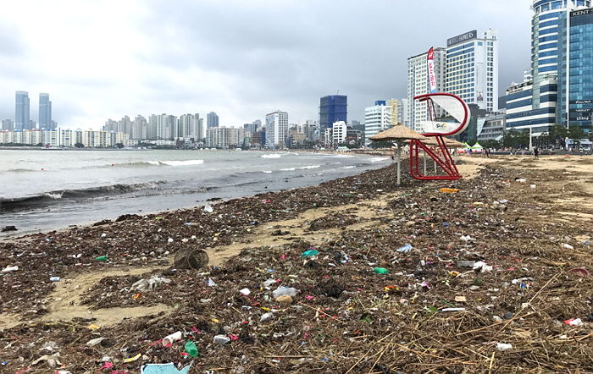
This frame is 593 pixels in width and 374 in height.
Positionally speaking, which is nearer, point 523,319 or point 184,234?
point 523,319

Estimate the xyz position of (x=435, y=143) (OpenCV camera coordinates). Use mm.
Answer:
(7147, -2251, 20766)

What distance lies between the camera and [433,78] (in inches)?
683

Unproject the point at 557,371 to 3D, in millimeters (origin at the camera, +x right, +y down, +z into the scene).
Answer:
(1738, 1225, 2676)

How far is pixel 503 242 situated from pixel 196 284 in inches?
183

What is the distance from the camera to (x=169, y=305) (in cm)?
436

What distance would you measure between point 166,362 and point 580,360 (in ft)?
9.72

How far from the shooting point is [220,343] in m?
3.36

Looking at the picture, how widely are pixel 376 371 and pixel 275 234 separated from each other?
18.4 ft

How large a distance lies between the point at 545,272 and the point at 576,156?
5029 cm

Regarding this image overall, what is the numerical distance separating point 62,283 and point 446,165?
1623 cm

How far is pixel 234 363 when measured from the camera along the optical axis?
3035 millimetres

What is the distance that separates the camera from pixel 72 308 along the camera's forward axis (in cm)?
459

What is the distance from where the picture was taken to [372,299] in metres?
4.12

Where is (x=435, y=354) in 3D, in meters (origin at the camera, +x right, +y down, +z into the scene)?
(1.03, 1.24, 2.98)

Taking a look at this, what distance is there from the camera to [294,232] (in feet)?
27.8

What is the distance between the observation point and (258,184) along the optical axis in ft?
79.2

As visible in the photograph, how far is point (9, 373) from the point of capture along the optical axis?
3.05m

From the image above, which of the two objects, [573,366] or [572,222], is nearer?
[573,366]

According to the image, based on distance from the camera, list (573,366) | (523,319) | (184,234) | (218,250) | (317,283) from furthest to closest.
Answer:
(184,234), (218,250), (317,283), (523,319), (573,366)

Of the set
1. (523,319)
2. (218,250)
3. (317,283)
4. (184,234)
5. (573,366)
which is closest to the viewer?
(573,366)

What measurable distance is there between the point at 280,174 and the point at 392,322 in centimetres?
3079
